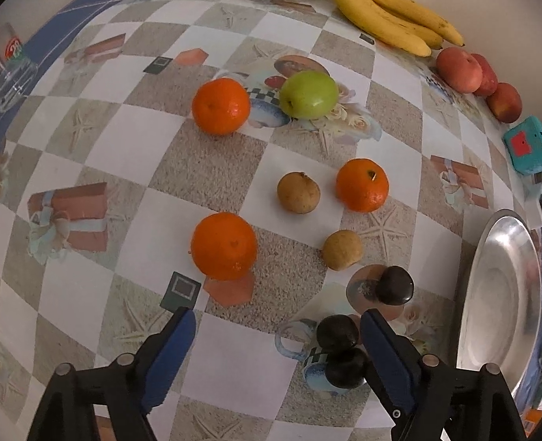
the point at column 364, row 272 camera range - 15.9 centimeters
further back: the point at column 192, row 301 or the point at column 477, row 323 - the point at column 477, row 323
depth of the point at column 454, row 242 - 18.0 centimeters
